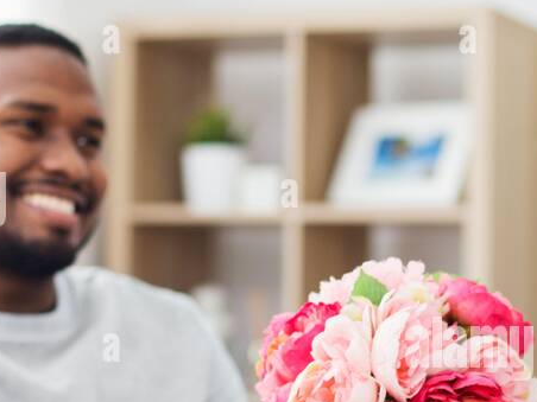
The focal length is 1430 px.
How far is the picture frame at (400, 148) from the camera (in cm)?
338.1
